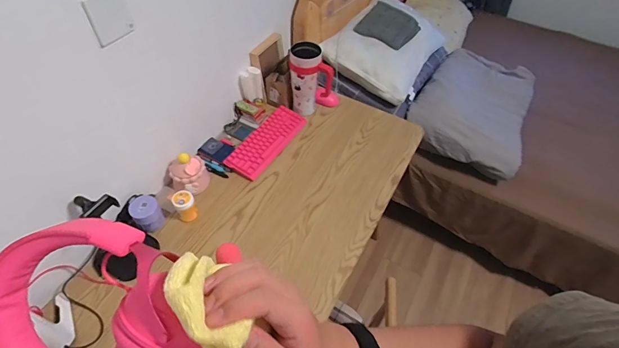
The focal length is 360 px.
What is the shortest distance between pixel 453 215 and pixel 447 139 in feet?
1.172

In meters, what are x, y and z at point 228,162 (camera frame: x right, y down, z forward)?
(-0.238, -0.034, 1.052)

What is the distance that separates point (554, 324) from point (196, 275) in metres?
0.328

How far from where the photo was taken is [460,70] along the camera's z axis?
4.656 ft

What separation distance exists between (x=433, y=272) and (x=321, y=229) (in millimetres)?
891

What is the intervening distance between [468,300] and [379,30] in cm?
121.8

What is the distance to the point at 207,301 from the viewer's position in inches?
10.58

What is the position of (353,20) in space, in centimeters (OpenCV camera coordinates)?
(17.2, -60.4, 140.7)

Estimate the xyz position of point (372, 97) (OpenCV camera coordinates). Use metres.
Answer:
(0.236, -0.284, 1.332)

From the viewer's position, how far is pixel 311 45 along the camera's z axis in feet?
3.487

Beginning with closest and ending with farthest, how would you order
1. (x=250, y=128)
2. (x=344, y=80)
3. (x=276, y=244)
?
(x=276, y=244)
(x=250, y=128)
(x=344, y=80)

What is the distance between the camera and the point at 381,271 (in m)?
1.626

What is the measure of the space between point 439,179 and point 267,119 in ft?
2.359

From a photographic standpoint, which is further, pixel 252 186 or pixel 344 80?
pixel 344 80

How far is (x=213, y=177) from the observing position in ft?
3.455

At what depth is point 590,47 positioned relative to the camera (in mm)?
1802

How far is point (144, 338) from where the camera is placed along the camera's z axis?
0.264m

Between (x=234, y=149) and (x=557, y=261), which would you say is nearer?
(x=234, y=149)

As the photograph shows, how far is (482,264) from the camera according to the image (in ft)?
5.192

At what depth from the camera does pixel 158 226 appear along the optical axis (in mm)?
925

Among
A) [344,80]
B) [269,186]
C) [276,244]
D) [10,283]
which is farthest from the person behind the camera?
[344,80]

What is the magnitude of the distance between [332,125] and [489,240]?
85.7 cm

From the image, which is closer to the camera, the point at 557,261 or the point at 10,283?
the point at 10,283
